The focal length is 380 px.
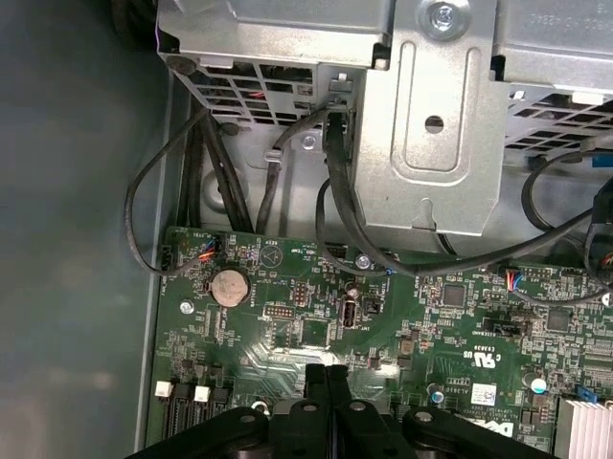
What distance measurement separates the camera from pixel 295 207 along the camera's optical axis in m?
0.224

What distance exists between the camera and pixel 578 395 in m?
0.206

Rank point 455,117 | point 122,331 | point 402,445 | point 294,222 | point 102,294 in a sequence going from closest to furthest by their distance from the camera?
point 402,445 < point 455,117 < point 102,294 < point 122,331 < point 294,222

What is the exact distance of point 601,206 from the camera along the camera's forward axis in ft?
0.516

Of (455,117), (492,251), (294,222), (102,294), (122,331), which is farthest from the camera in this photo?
(294,222)

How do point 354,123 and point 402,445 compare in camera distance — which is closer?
point 402,445

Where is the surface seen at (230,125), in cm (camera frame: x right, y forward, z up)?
(-4.3, 21.9, 6.2)

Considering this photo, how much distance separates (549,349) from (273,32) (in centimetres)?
21.1

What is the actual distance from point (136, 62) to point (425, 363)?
0.683 ft

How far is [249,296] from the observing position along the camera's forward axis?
211mm

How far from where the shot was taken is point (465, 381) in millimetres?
208

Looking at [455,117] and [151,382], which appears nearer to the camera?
[455,117]

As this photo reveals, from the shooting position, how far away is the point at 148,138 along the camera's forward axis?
186 mm

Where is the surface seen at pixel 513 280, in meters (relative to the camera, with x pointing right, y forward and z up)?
(0.104, 0.188, -0.023)

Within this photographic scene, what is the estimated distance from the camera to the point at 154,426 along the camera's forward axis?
0.211 metres

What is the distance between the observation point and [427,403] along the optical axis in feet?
0.680

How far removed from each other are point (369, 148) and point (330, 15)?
0.047 meters

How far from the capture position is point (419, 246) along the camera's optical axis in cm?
22.1

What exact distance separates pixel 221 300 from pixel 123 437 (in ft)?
0.274

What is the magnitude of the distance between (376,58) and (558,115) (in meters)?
0.083

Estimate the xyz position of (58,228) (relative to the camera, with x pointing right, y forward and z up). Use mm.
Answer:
(-82, 127, 2)

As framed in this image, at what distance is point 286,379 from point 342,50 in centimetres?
16.6
